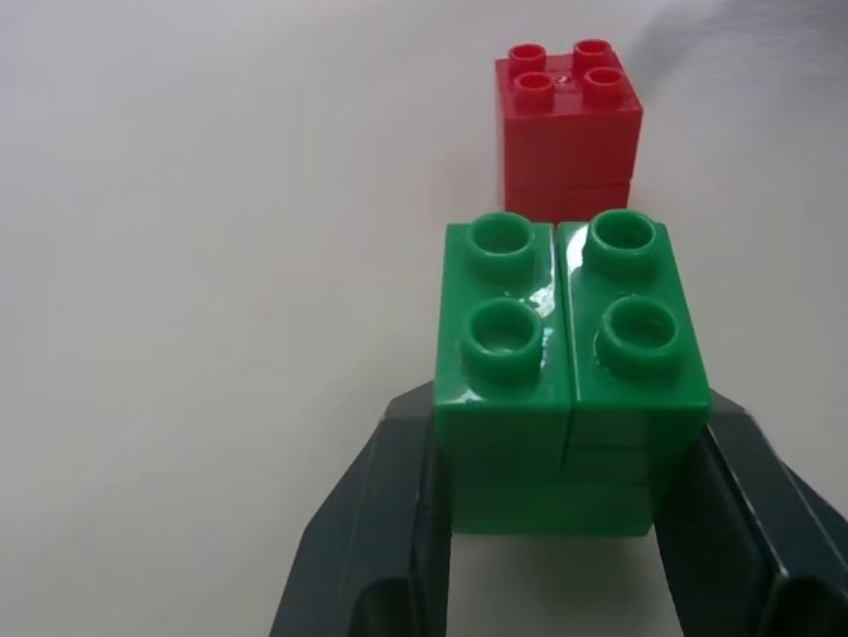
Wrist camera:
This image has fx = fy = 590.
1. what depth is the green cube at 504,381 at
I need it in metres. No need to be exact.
Around 0.07 m.
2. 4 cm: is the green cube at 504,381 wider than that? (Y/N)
N.
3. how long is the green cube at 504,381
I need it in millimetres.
Around 38 mm.
